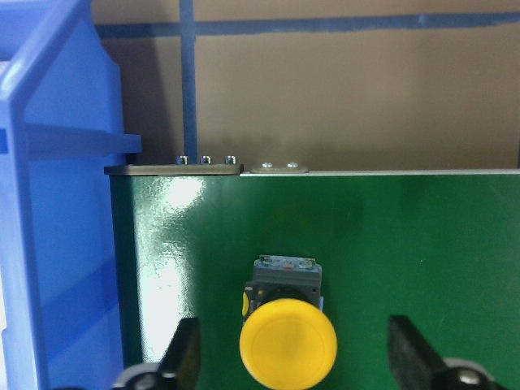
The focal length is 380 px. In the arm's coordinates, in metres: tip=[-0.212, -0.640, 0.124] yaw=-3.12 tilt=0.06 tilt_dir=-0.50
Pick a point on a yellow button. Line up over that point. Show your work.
Yellow button: pixel (288, 337)
Spot straight below the gripper: (291, 328)
Gap right in the image ≈ -0.002 m
Gap up in the image ≈ -0.004 m
Image right, in the arm's axes = (cos(yaw), sin(yaw)) = (cos(-3.12), sin(-3.12)) = (-1.000, -0.022)
Image up, in the arm's axes = (-sin(yaw), cos(yaw)) = (0.022, -1.000)
Move = gap right × image right + gap up × image up = -0.002 × (-1.000, -0.022) + (-0.004) × (0.022, -1.000) = (0.002, 0.004) m
Goal = tip + move = (-0.212, -0.640) + (0.002, 0.004) = (-0.210, -0.636) m
Distance to move = √(0.002² + 0.004²) = 0.004 m
Lined up already (within 0.02 m)? 0.004 < 0.02, so yes
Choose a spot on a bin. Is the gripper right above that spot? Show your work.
Bin: pixel (60, 99)
Spot straight below the gripper: (291, 328)
Gap right in the image ≈ -0.113 m
Gap up in the image ≈ 0.105 m
Image right, in the arm's axes = (cos(yaw), sin(yaw)) = (cos(-3.12), sin(-3.12)) = (-1.000, -0.022)
Image up, in the arm's axes = (-sin(yaw), cos(yaw)) = (0.022, -1.000)
Move = gap right × image right + gap up × image up = -0.113 × (-1.000, -0.022) + 0.105 × (0.022, -1.000) = (0.115, -0.103) m
Goal = tip + move = (-0.212, -0.640) + (0.115, -0.103) = (-0.097, -0.743) m
Distance to move = √(0.115² + (-0.103)²) = 0.154 m
Lined up (within 0.02 m)? 0.154 ≥ 0.02, so no
